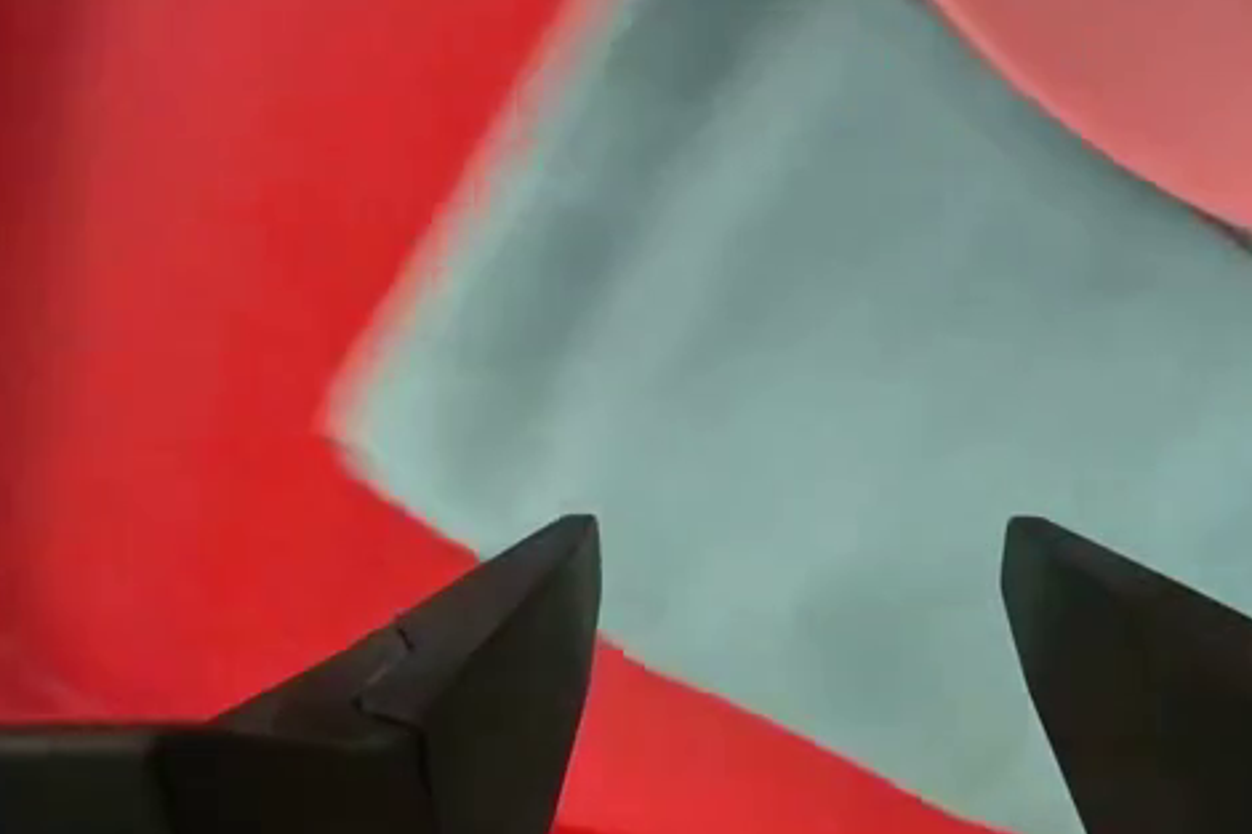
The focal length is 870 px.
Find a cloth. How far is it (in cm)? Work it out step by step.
Location: (821, 326)
Edge pixels: (827, 746), (1193, 212)
Size in pixels = √((1193 − 827)² + (746 − 212)²) = 647 px
True size ≈ 11.3 cm
Distance from the camera = focal length × true size ÷ size in pixels = 870 × 11.3 ÷ 647 = 15.2 cm
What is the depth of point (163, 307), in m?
0.143
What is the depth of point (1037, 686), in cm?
9.8
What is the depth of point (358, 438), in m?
0.146
